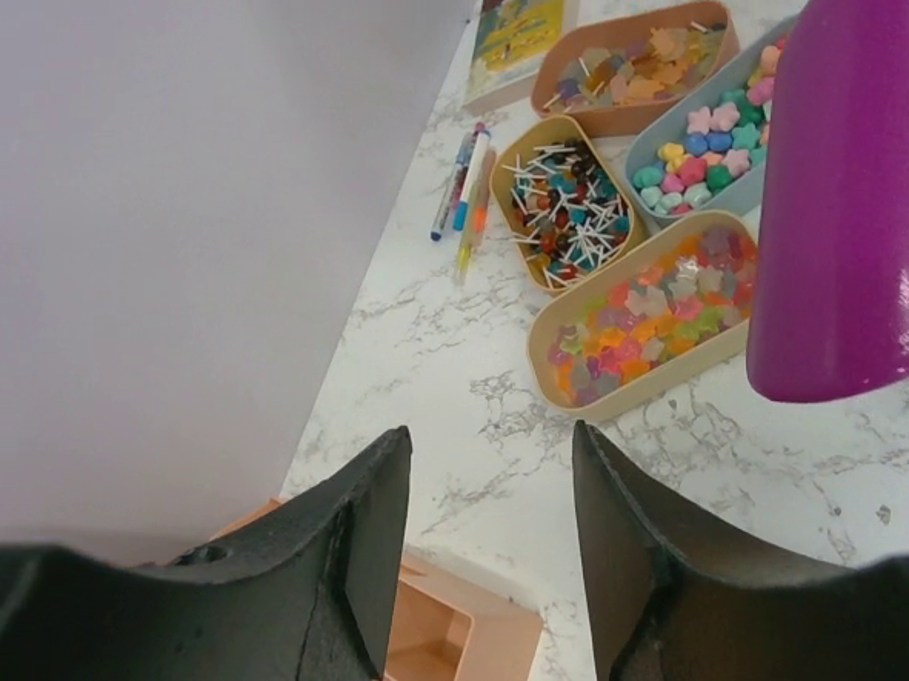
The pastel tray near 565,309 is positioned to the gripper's right.
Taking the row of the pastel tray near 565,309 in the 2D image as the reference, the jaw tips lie below it.
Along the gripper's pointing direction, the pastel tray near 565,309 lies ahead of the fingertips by 27.4cm.
